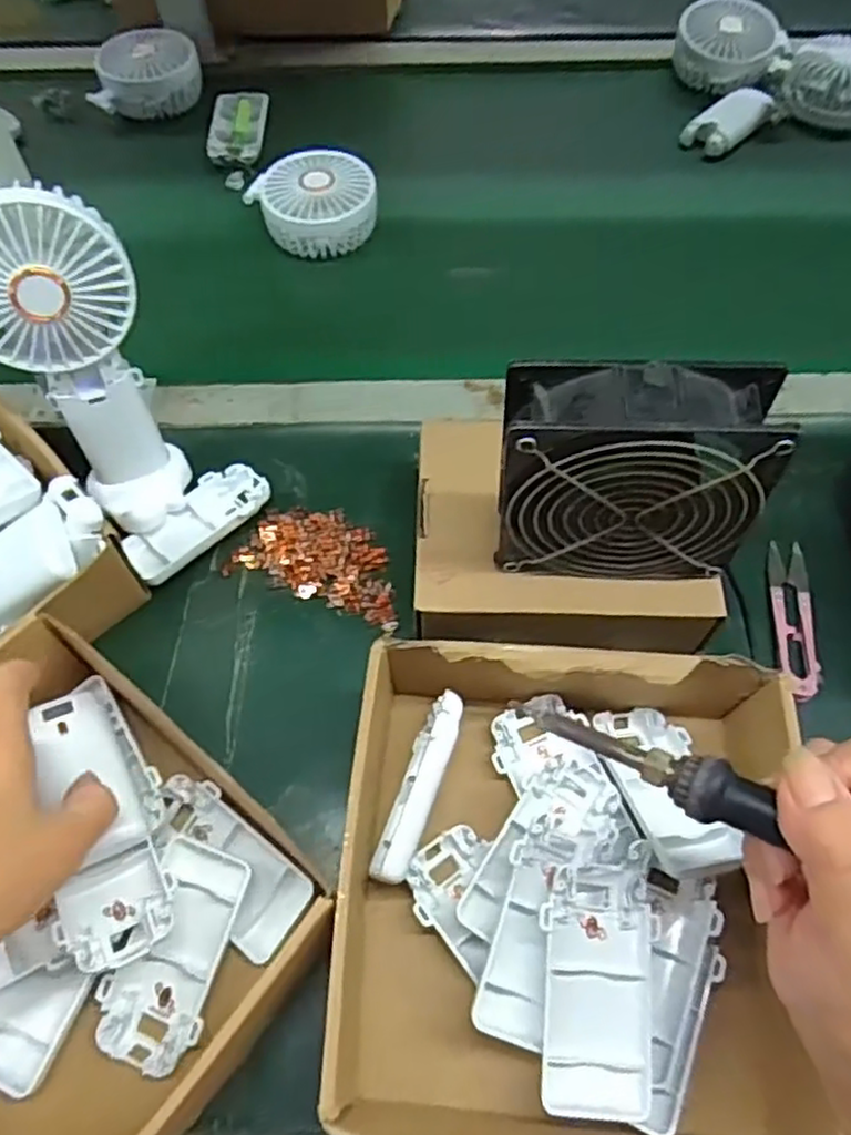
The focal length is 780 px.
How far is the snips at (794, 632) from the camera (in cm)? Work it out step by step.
Edges: (776, 543), (798, 702)
True span: about 9.5 cm
Span in the image = sqrt((798 - 776)^2 + (702 - 543)^2) = 161 px
Distance = focal length * true span / span in the image = 780 * 9.5 / 161 = 46.0 cm
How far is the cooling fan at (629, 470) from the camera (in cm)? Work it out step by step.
Edges: (500, 461), (790, 461)
True span: about 13.9 cm
Span in the image = 790 - 500 = 290 px
Distance = focal length * true span / span in the image = 780 * 13.9 / 290 = 37.4 cm
